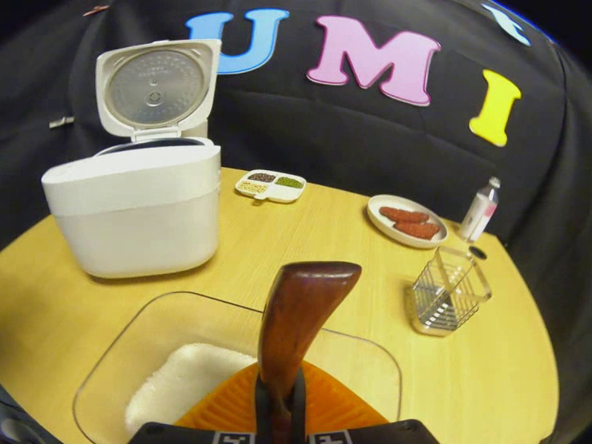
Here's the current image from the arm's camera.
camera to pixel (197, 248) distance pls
31.2 centimetres
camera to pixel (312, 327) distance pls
9.0 centimetres
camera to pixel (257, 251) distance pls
40.5 centimetres
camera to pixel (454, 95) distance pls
57.7 centimetres
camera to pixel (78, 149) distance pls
65.9 centimetres
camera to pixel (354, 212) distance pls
59.2 centimetres
